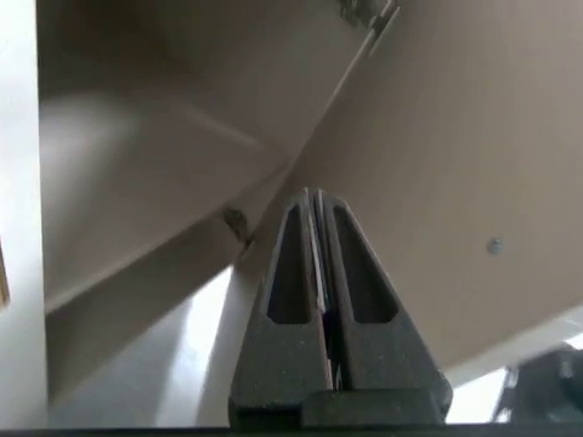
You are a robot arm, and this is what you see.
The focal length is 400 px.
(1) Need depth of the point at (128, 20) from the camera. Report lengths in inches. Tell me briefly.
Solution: About 24.2 inches from the camera.
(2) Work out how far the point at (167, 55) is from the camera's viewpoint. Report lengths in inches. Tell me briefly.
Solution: I'd estimate 23.7 inches.
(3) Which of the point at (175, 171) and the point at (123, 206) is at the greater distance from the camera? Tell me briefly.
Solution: The more distant is the point at (175, 171).
